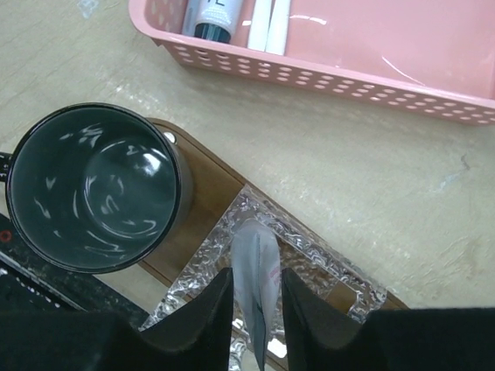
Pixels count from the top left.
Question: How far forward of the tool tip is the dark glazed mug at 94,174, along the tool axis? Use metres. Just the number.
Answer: 0.121

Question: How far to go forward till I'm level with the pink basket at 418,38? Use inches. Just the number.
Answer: 9.1

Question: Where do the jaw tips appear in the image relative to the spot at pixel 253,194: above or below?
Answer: Below

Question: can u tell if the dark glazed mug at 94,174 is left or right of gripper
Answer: left

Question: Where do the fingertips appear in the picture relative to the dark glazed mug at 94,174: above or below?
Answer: Below

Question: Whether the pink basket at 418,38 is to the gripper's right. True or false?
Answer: True

